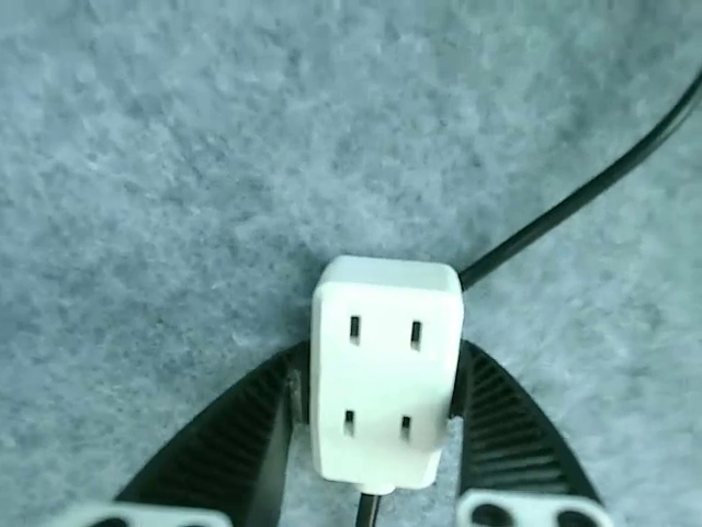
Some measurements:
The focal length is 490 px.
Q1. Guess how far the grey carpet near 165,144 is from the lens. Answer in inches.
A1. It's 4.1 inches away.

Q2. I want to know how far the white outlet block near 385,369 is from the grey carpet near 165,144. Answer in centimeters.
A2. Roughly 6.5 centimeters in a straight line.

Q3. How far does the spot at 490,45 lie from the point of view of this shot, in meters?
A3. Roughly 0.103 meters from the viewpoint.

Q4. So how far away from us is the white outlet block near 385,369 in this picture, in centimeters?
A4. About 10.2 centimeters from the camera.

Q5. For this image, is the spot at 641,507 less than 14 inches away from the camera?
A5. Yes.

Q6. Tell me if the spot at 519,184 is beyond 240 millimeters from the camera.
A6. No.

